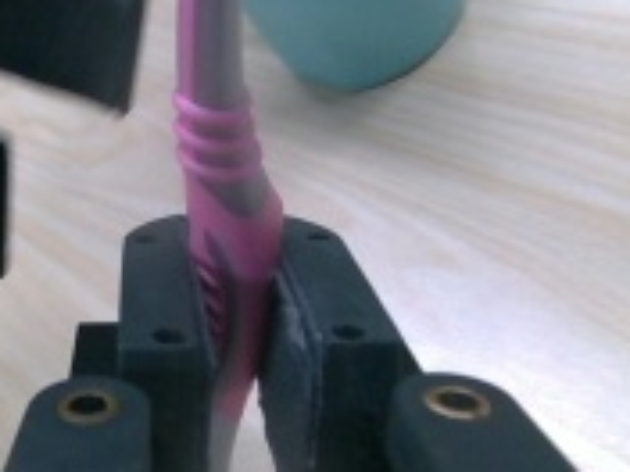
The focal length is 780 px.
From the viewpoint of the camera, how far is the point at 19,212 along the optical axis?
0.349m

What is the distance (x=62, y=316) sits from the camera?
0.974 feet

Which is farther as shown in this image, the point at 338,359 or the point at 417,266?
the point at 417,266

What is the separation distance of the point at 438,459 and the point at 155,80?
317 mm

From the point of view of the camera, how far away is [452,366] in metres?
0.223

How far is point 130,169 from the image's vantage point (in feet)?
1.079

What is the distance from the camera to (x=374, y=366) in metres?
0.079

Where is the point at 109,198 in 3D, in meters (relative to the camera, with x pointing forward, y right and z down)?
(0.325, -0.088, -0.016)

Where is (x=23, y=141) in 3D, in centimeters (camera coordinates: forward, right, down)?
(38.0, -14.9, -4.9)

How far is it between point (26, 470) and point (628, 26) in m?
0.254

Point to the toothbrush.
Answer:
(220, 76)

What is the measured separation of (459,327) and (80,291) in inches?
5.91

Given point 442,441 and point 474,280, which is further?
point 474,280

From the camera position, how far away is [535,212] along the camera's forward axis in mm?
242

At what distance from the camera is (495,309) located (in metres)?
0.229

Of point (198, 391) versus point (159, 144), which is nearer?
point (198, 391)

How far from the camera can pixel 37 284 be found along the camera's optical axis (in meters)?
0.313

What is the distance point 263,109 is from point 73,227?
9.5 cm
